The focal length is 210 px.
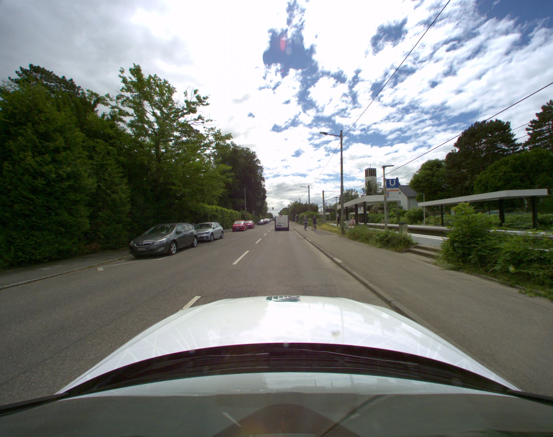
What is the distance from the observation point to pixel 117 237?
11.7 meters

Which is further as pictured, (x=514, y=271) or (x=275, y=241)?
(x=275, y=241)

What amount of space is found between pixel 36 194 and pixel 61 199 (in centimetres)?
72

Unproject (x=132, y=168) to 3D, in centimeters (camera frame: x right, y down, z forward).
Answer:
(-928, -301, 1295)

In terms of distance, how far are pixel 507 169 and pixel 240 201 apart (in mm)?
52095

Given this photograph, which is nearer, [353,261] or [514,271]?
[514,271]

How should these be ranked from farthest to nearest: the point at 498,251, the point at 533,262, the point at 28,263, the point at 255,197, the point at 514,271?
the point at 255,197 → the point at 28,263 → the point at 498,251 → the point at 514,271 → the point at 533,262

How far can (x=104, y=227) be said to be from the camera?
10.7 metres

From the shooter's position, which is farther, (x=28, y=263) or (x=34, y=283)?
(x=28, y=263)

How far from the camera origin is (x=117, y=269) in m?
7.08

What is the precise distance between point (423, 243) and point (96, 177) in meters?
16.4

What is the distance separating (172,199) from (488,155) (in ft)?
165

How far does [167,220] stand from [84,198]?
6518 millimetres

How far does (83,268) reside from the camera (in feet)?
24.3

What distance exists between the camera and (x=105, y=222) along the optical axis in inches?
429

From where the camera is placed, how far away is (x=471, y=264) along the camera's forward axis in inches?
218

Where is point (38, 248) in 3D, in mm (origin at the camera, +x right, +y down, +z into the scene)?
(-9159, 1157, 7840)

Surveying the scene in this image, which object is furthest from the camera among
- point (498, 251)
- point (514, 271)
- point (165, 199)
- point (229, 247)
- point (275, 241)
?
point (165, 199)

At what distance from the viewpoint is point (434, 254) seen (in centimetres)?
673

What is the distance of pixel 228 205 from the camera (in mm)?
57426

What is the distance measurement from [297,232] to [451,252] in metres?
17.0

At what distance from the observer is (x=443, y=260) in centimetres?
631

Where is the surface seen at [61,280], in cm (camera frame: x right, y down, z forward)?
(-631, 180, 598)
